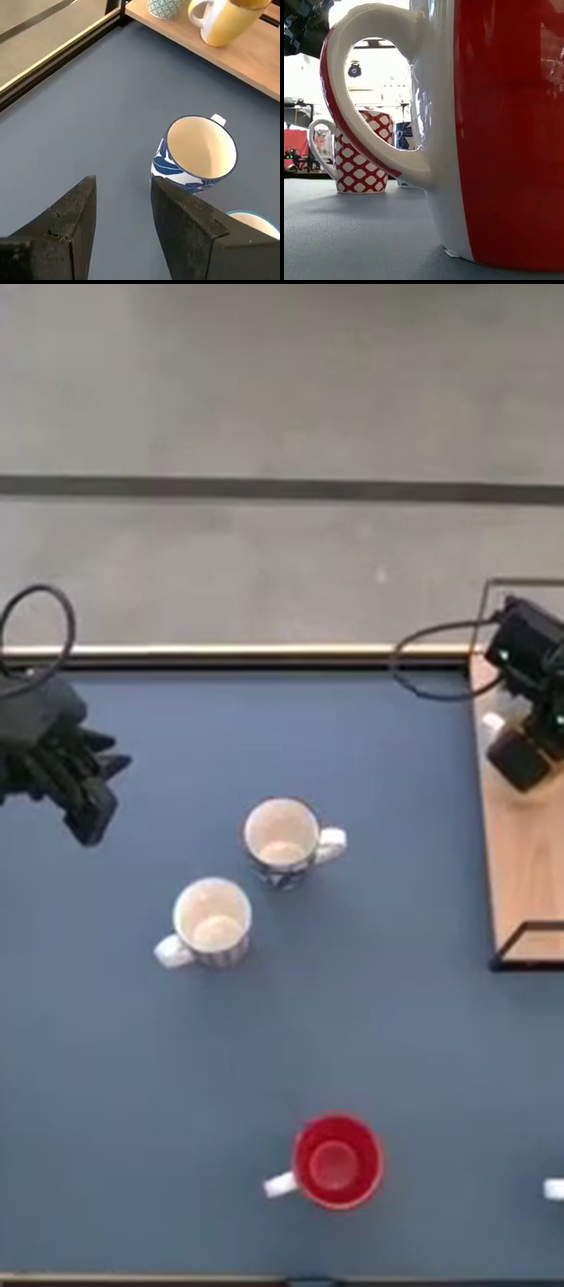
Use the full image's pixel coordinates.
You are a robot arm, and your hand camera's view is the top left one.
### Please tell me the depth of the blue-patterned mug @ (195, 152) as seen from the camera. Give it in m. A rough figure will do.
0.33

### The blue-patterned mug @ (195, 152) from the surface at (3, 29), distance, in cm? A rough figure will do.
186

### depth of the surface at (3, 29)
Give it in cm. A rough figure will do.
166

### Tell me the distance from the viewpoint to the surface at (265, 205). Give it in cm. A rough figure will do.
40

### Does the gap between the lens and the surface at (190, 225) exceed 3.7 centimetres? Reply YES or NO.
YES

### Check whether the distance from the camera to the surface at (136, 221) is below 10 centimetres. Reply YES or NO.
NO

